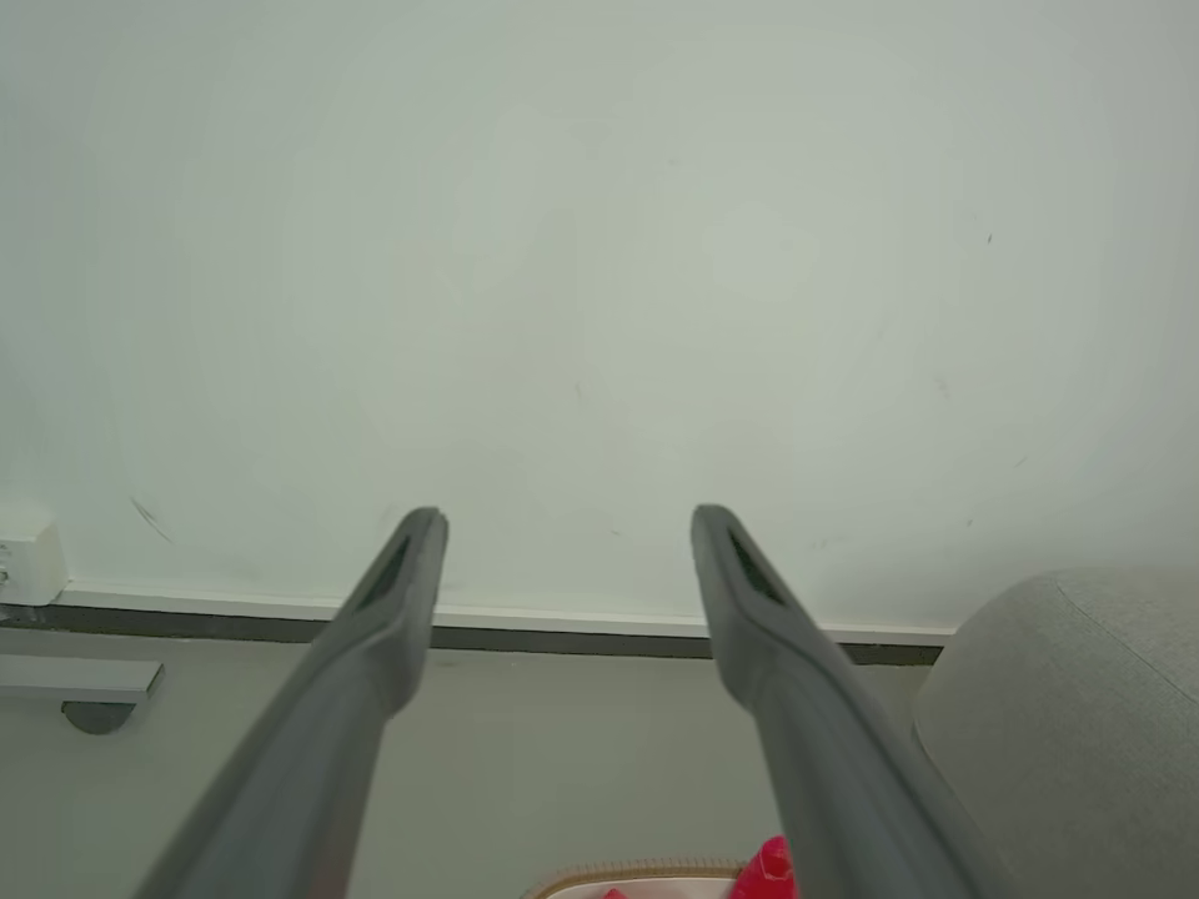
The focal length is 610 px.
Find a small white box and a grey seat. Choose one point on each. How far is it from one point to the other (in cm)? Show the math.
Small white box: at (6, 535), depth ≈ 62.2 cm
Grey seat: at (1133, 707), depth ≈ 44.9 cm
Gap in the image plane ≈ 103.5 cm
Depth gap = 62.2 − 44.9 = 17.3 cm
Straight-line distance = √(gap in the image plane² + depth gap²) = √(103.5² + 17.3²) = 104.9 cm
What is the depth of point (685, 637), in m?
0.835
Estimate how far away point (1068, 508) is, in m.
0.802
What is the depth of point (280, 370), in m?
0.613
